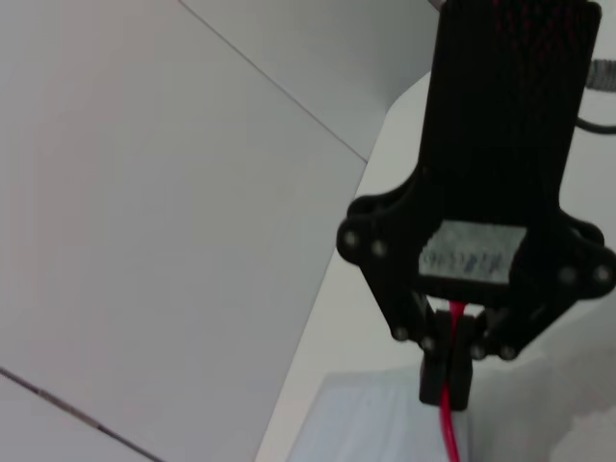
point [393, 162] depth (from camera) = 65.1 centimeters
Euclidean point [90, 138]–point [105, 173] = 3.4 centimeters
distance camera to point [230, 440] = 51.7 centimeters
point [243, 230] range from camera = 58.4 centimeters
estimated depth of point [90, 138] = 52.0 centimeters
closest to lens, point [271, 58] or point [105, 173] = point [105, 173]
